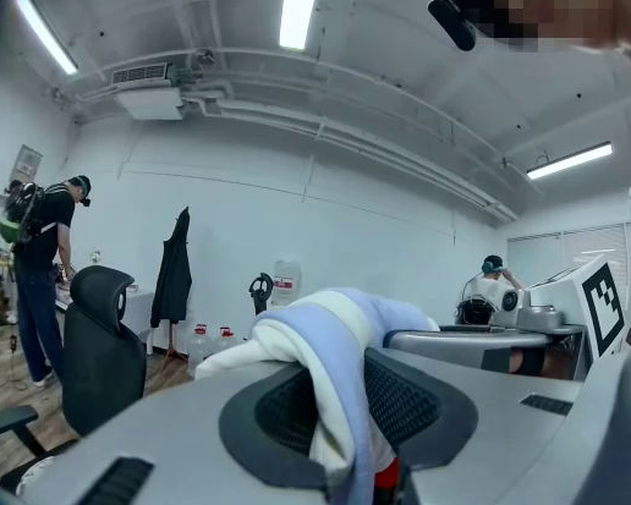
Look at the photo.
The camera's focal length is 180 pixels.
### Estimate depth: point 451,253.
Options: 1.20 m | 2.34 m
2.34 m

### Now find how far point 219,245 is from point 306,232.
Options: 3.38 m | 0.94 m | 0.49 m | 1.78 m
0.94 m

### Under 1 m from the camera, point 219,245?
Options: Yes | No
No

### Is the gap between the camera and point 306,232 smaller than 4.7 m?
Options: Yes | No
Yes

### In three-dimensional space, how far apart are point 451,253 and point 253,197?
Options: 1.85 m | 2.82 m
2.82 m

